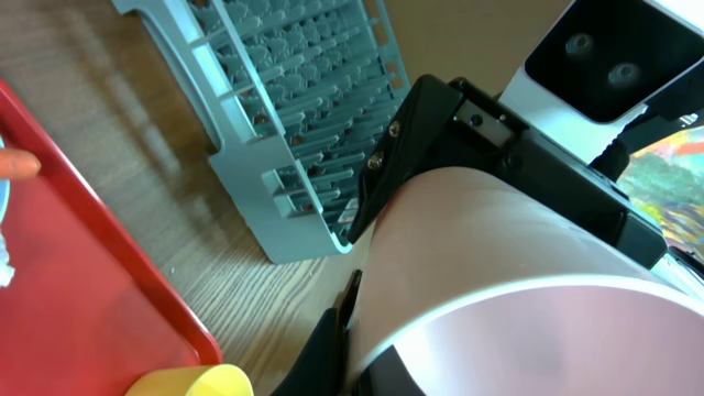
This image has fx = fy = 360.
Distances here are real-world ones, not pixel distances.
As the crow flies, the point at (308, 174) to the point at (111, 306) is 303mm.
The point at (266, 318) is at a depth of 439mm.
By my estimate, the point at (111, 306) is 287mm from the camera.
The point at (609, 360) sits 90mm from the camera.
